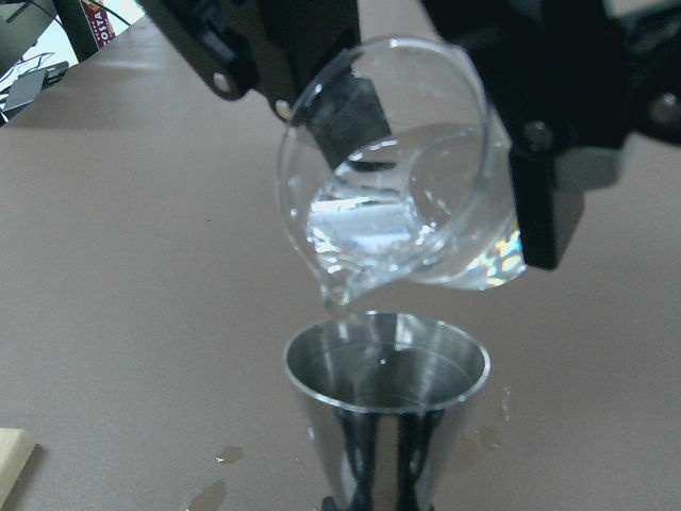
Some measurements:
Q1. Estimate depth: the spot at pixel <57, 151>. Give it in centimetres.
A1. 58.3 centimetres.

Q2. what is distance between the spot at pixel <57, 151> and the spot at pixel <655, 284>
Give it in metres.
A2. 0.624 metres.

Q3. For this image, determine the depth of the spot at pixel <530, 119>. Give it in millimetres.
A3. 84 millimetres.

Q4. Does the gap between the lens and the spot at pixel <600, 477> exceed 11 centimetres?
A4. Yes.

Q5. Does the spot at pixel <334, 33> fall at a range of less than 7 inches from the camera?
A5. Yes.

